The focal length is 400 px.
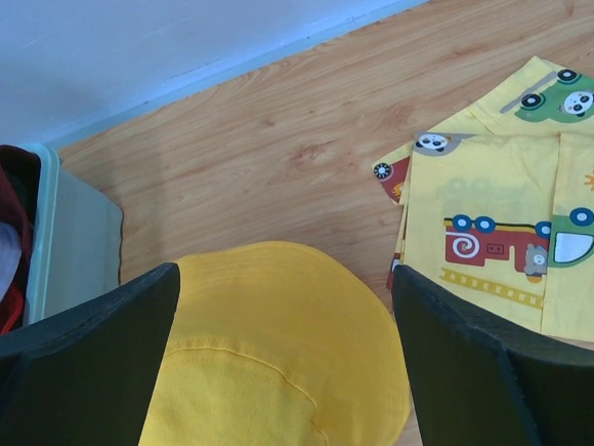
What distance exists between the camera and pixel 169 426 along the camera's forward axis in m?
0.20

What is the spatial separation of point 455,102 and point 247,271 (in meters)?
0.32

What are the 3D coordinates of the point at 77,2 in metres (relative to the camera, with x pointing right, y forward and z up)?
(-0.240, 0.433, 0.241)

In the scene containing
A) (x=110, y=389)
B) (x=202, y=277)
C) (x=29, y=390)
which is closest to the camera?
(x=29, y=390)

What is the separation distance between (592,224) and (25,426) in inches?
17.11

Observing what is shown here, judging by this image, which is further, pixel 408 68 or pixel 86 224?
pixel 408 68

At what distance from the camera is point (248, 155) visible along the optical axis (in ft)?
1.67

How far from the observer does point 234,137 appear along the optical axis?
0.52 m

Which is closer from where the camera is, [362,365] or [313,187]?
[362,365]

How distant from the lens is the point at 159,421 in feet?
0.66

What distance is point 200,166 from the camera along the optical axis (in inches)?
20.59

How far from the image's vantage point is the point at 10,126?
58.2 centimetres

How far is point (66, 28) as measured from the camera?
45.9cm

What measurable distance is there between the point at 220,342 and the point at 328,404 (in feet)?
0.23

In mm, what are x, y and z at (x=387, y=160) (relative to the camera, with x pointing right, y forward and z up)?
(104, 454, 71)

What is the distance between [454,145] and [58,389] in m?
0.42

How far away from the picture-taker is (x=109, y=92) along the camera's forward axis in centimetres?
56.7

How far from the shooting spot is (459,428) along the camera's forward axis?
0.09 meters

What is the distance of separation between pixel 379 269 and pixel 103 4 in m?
0.42

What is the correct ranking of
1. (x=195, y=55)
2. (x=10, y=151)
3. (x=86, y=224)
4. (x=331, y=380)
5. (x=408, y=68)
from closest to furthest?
1. (x=331, y=380)
2. (x=10, y=151)
3. (x=86, y=224)
4. (x=408, y=68)
5. (x=195, y=55)

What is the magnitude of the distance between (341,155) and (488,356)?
1.360ft

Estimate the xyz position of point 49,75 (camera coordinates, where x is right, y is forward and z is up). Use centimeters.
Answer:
(-32.1, 51.5, 19.1)

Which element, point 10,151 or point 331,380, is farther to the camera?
point 10,151
